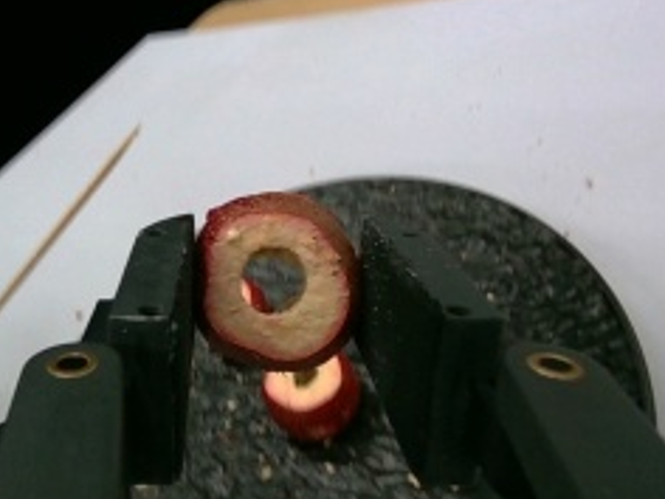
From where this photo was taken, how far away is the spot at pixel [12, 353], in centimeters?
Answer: It's about 30.9 cm away.
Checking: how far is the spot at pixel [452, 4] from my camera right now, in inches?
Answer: That's 15.9 in.
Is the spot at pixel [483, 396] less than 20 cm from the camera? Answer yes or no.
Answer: yes
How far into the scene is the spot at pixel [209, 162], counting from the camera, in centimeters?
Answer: Its depth is about 37.7 cm.
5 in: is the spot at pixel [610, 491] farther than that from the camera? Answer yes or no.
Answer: no
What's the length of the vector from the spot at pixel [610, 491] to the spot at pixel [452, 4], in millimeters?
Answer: Approximately 393 mm.
